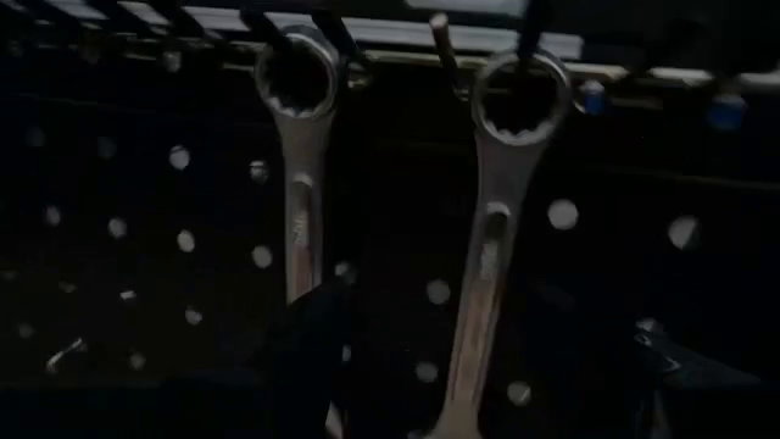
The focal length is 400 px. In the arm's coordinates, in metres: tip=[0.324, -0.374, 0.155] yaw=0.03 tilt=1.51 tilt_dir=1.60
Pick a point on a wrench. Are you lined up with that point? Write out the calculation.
Wrench: at (510, 151)
Going straight down, the gripper lands at: (431, 289)
Offset right in the picture ≈ 0.017 m
Offset up in the picture ≈ 0.002 m
Picture right, in the arm's axes = (cos(yaw), sin(yaw)) = (cos(0.03), sin(0.03)) = (1.000, 0.030)
Picture up, in the arm's axes = (-sin(yaw), cos(yaw)) = (-0.030, 1.000)
Move = offset right · picture right + offset up · picture up = 0.017 · (1.000, 0.030) + 0.002 · (-0.030, 1.000) = (0.017, 0.003) m
New position = tip + move = (0.324, -0.374) + (0.017, 0.003) = (0.341, -0.371) m
Distance to move = √(0.017² + 0.003²) = 0.017 m
Lined up (within 0.02 m)? 0.017 < 0.02, so yes
